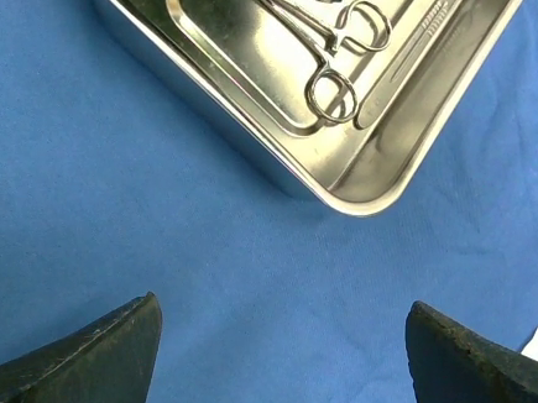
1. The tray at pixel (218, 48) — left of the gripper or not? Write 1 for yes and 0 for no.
1
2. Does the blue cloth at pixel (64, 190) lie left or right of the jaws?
left
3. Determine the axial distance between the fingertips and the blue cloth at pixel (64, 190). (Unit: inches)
2.3
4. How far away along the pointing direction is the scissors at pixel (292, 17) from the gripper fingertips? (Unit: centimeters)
15.3
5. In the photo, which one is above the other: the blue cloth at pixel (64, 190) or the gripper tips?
the blue cloth at pixel (64, 190)
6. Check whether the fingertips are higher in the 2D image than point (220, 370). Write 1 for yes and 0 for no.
1
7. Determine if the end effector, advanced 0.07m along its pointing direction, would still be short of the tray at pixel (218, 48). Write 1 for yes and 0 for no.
1
